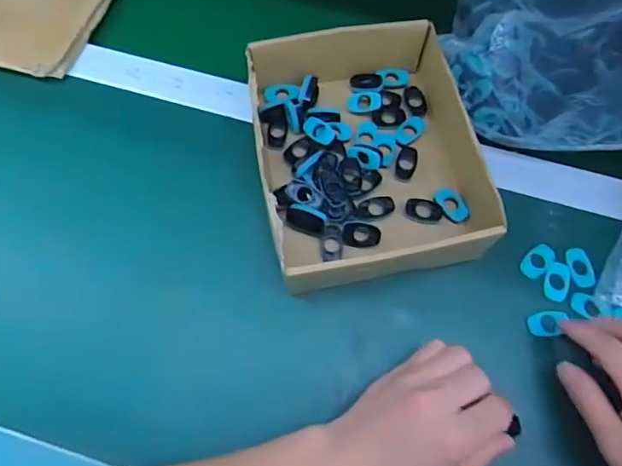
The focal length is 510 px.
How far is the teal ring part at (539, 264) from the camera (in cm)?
42.6
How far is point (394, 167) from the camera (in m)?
0.405
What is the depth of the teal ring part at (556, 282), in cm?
41.8
